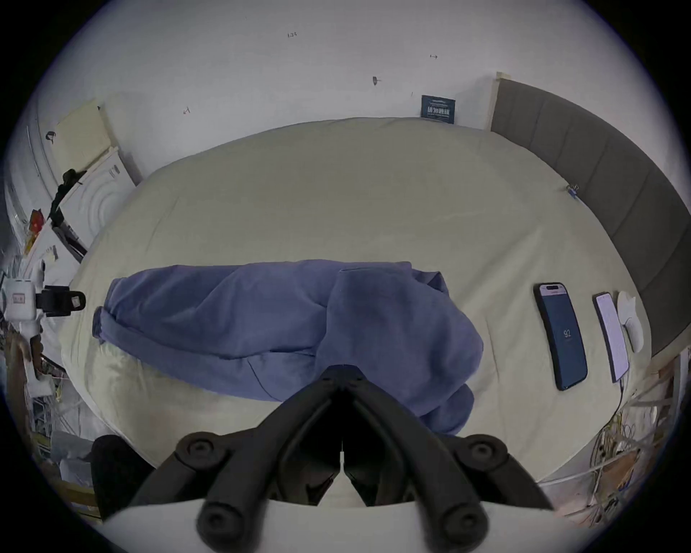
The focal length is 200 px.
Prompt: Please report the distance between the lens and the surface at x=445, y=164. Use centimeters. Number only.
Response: 38.3

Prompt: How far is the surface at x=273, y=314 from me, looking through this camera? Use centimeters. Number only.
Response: 16.1

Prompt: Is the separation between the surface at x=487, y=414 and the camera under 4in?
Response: No

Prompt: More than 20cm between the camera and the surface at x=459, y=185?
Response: Yes

